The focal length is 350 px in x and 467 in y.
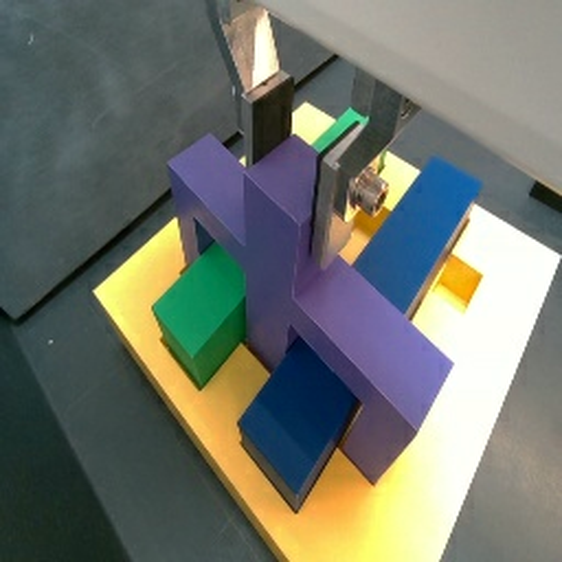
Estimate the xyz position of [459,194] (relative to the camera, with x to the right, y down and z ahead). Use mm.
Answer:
(124, -45, 229)

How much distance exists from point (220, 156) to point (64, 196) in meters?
0.188

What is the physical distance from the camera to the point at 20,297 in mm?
282

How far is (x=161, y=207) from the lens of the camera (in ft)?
1.145

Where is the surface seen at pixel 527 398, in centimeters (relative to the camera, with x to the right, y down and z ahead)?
(18.2, 6.2, 24.5)

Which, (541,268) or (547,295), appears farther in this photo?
(547,295)

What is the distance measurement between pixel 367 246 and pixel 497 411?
0.098 meters

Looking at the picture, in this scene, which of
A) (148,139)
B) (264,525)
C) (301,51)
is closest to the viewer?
(264,525)

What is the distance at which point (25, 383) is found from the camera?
0.244 m

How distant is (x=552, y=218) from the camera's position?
12.86 inches

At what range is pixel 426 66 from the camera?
0.062 metres

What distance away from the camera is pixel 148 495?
22.1cm

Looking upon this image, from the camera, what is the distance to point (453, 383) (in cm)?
19.5

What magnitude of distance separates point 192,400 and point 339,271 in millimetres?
101

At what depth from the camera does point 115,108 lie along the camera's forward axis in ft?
1.053

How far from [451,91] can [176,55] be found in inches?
13.91

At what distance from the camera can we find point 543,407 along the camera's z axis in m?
0.241

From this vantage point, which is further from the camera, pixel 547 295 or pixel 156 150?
pixel 156 150

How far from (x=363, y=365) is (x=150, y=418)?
0.566ft

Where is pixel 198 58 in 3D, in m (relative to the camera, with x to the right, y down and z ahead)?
(-0.081, -0.181, 0.365)

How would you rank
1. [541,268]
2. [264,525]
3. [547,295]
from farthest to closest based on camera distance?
[547,295] → [541,268] → [264,525]

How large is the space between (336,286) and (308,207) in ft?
0.124
